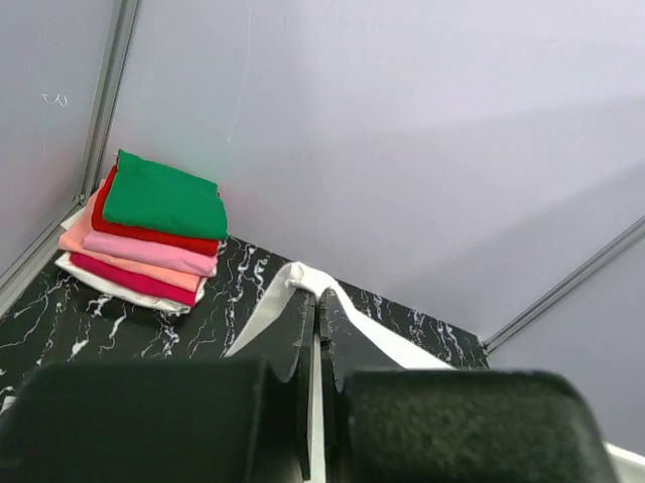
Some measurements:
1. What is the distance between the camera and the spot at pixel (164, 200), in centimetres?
71.6 cm, roughly.
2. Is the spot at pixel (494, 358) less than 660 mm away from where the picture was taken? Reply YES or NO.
NO
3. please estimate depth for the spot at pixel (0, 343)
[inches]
It's 21.6 in away.
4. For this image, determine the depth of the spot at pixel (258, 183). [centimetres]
About 88.0 cm.
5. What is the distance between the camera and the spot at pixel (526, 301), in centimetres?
Depth: 112.5 cm.
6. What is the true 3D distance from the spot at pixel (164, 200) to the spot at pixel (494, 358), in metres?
About 1.049 m.
